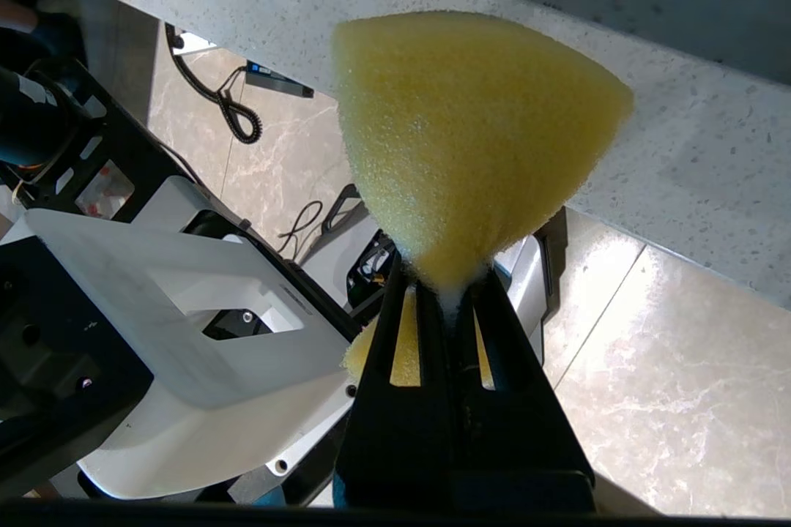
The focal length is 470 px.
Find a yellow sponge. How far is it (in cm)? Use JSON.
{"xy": [482, 108], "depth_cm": 9.3}
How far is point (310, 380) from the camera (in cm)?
33.0
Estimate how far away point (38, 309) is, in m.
0.209
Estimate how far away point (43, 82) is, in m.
0.514
